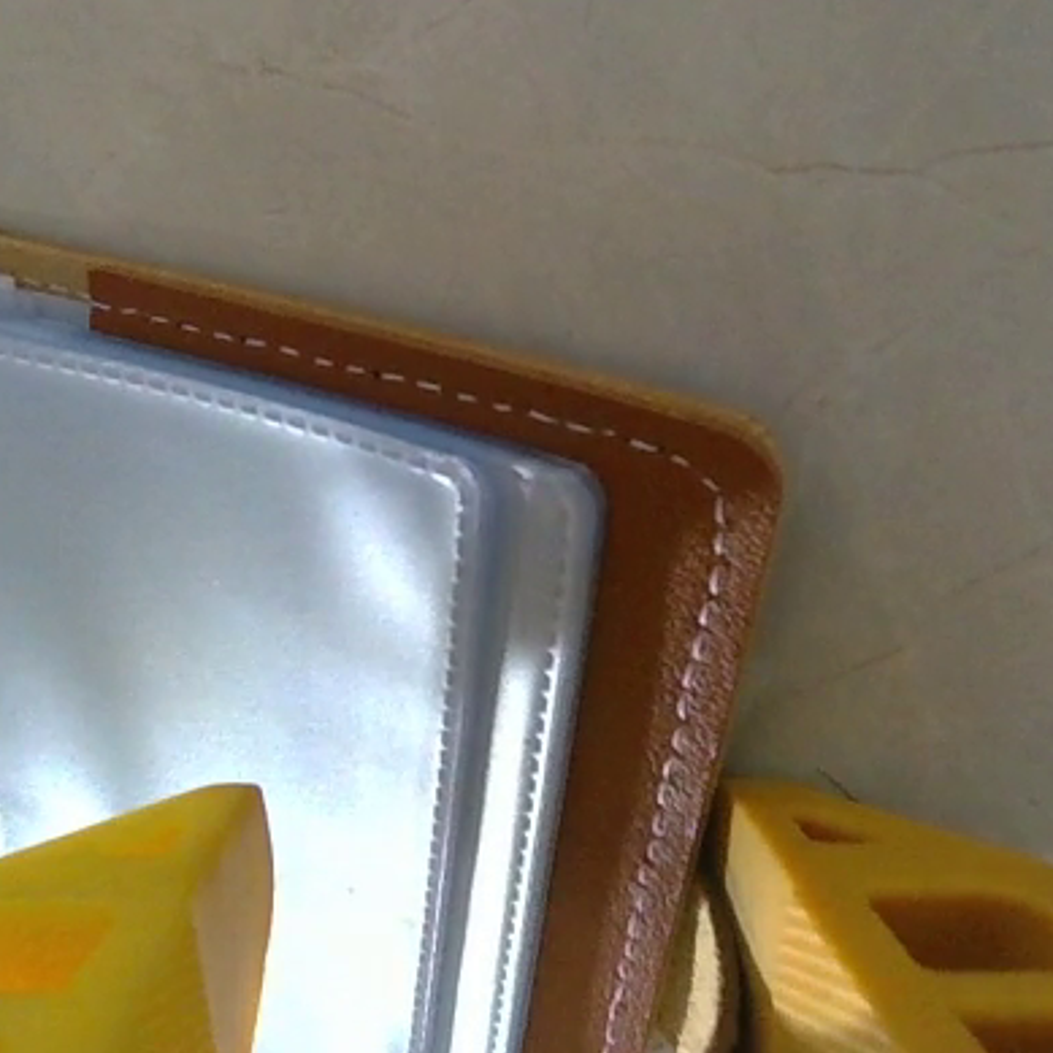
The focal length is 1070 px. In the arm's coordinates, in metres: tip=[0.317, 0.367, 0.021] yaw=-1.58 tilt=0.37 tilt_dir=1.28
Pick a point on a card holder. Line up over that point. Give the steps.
Card holder: at (680, 475)
Spot straight below the gripper: (484, 838)
Offset right in the image ≈ 0.015 m
Offset up in the image ≈ 0.036 m
Image right, in the arm's axes = (cos(yaw), sin(yaw)) = (cos(-1.58), sin(-1.58)) = (-0.009, -1.000)
Image up, in the arm's axes = (-sin(yaw), cos(yaw)) = (1.000, -0.009)
Move = offset right * image right + offset up * image up = 0.015 * (-0.009, -1.000) + 0.036 * (1.000, -0.009) = (0.036, -0.015) m
Target = tip + move = (0.317, 0.367) + (0.036, -0.015) = (0.353, 0.352) m
Length of the move = sqrt(0.036^2 + (-0.015)^2) = 0.039 m
Lined up before moving (within 0.02 m)? 0.039 >= 0.02, so no
